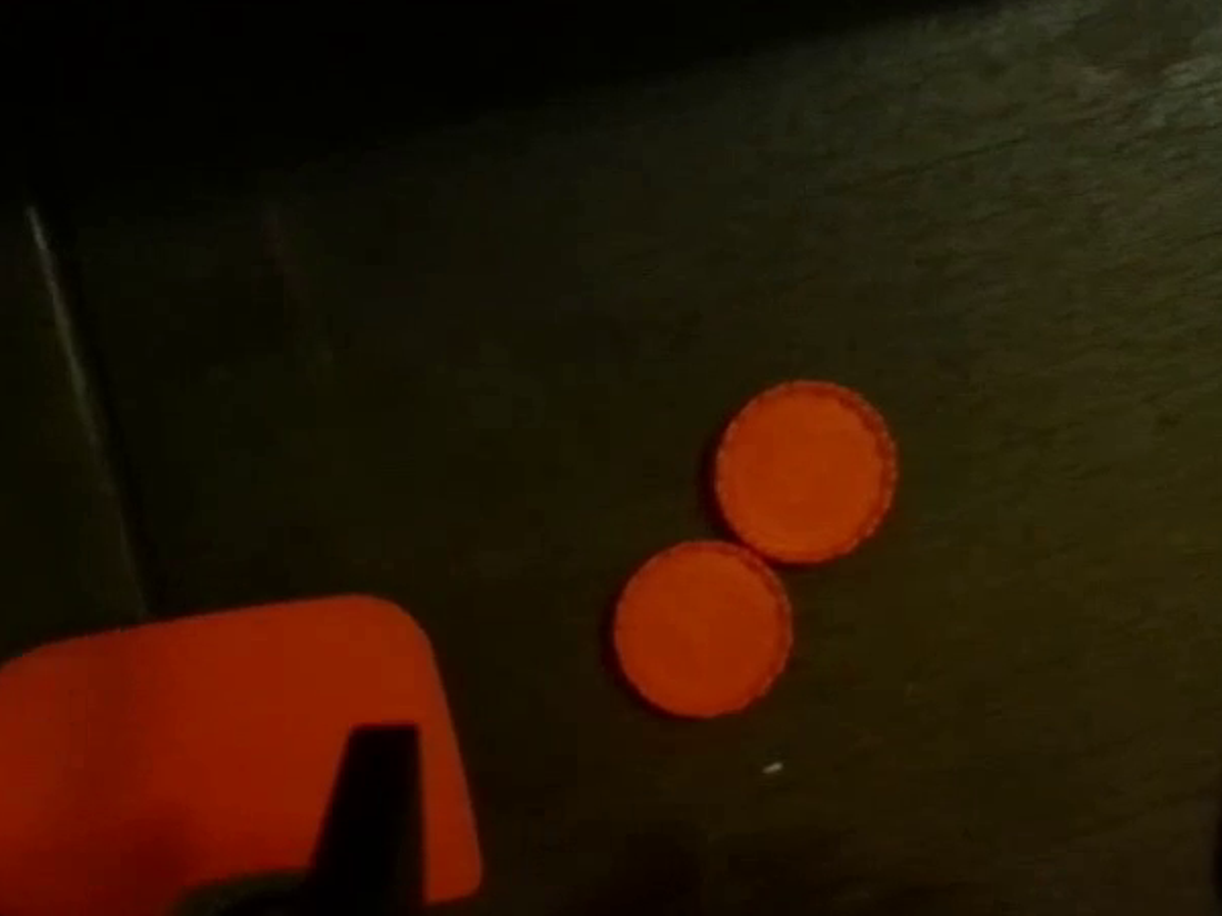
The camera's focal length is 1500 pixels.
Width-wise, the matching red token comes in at 3.2 cm.
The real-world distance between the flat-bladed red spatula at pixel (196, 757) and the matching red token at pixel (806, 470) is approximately 11.9 cm.
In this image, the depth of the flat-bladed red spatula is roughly 26.5 cm.
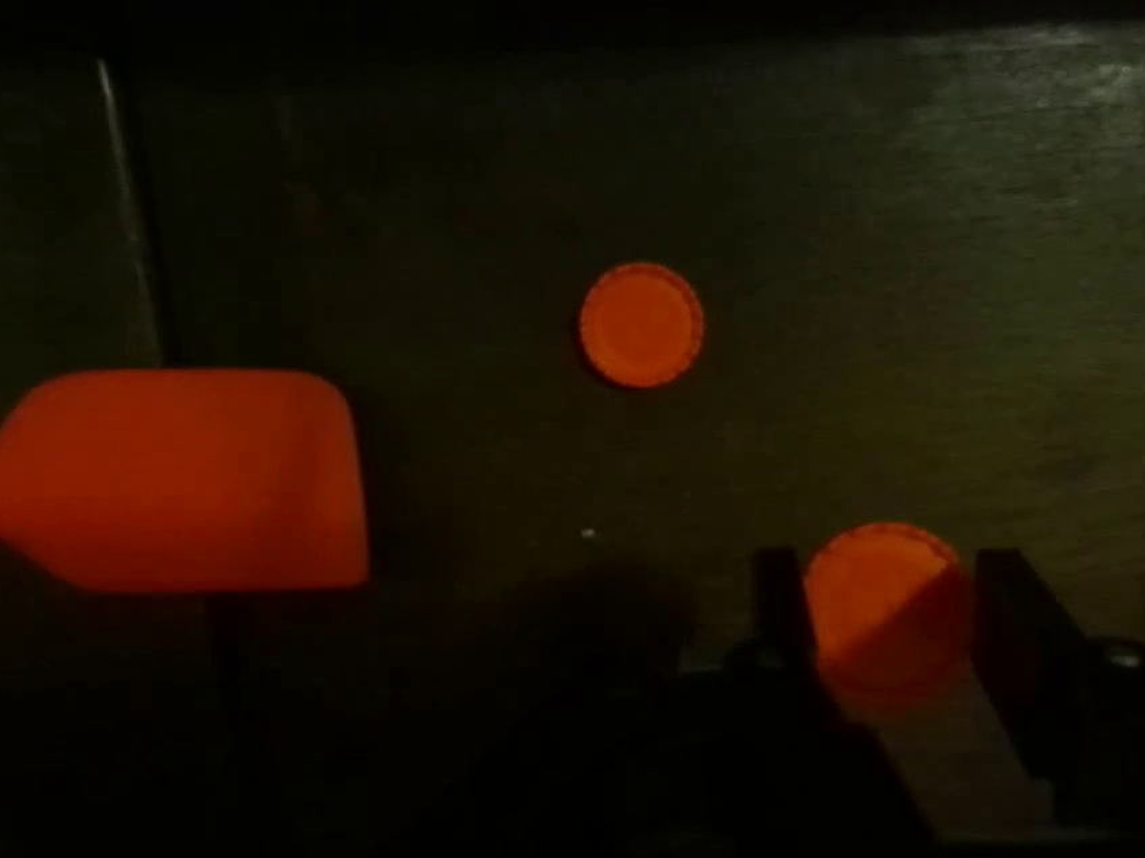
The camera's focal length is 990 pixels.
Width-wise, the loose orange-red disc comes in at 3.3 cm.
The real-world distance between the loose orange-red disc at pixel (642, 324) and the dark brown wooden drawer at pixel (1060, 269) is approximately 11.3 cm.
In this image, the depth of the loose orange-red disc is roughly 25.6 cm.
